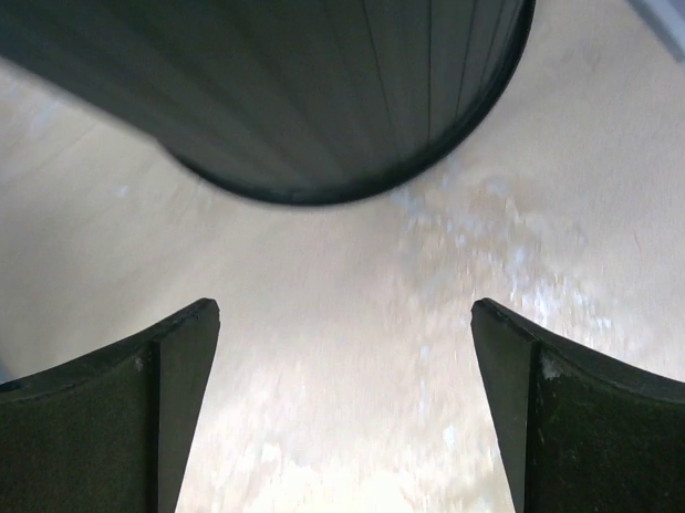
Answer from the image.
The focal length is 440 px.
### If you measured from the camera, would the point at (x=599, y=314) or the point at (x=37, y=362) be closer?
The point at (x=599, y=314).

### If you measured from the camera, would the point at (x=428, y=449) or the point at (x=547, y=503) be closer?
The point at (x=547, y=503).

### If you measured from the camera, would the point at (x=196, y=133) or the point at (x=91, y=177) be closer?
The point at (x=196, y=133).

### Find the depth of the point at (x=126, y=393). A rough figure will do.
88mm.

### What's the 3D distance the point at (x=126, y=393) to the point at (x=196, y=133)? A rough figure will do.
94mm.

